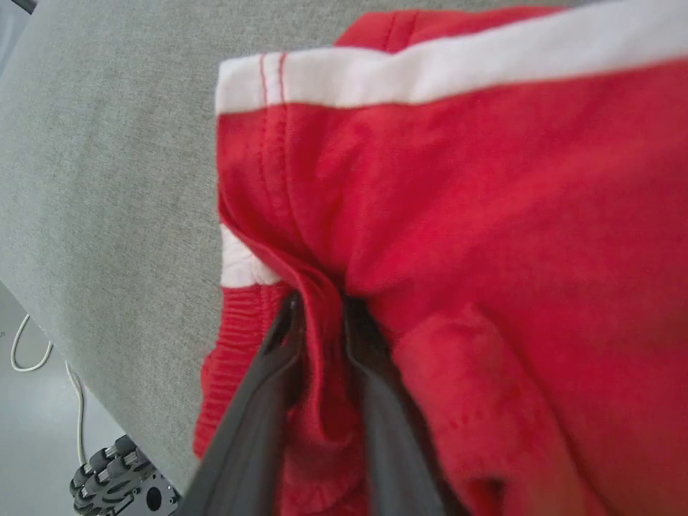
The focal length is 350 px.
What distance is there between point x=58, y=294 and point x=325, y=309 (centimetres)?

Roughly 21.0 cm in a straight line.

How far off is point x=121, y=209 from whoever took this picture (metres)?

Roughly 0.178 m from the viewpoint.

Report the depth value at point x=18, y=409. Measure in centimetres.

89.4 cm, roughly.

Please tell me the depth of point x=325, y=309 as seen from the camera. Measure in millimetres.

Point x=325, y=309 sits about 85 mm away.

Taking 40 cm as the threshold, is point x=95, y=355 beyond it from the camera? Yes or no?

no

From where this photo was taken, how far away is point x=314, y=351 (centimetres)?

It's roughly 7.8 cm from the lens.

